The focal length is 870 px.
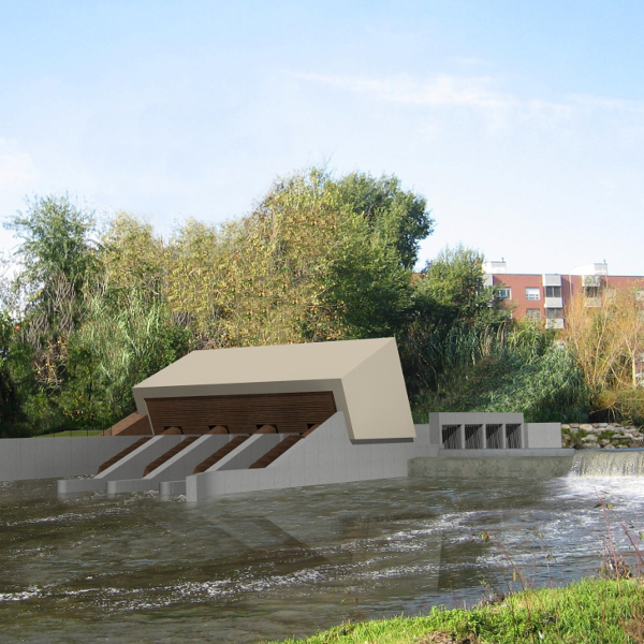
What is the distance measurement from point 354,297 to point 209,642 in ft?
114

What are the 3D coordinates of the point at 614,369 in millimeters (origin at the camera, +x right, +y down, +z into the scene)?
(13609, 2222, 40531)

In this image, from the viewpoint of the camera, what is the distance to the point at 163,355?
30.2 meters

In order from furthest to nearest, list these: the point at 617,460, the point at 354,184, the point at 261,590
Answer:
the point at 354,184 → the point at 617,460 → the point at 261,590

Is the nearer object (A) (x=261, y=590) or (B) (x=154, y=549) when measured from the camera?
(A) (x=261, y=590)

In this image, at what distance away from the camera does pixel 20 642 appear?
6.53 m

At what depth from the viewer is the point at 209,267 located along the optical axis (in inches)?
1345

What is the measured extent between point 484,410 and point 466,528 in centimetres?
2274

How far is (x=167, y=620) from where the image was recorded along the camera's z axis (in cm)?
708

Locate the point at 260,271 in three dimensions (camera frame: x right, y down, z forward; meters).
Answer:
(-2.38, -1.97, 33.59)

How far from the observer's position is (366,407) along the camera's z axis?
21266 mm

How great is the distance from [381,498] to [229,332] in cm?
1753

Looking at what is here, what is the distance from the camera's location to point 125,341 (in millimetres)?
29531

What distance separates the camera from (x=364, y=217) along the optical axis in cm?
5591

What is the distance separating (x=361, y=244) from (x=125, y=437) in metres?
19.3

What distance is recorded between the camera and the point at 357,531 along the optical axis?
12539mm

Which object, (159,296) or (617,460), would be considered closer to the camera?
(617,460)

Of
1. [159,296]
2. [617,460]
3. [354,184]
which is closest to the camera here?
[617,460]

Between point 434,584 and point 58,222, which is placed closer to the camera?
point 434,584

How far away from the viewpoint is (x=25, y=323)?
34.7 m

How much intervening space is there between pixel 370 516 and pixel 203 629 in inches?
305

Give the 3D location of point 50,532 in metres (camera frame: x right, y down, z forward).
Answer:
(-4.08, 3.17, 13.10)

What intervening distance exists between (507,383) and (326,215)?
1019 cm
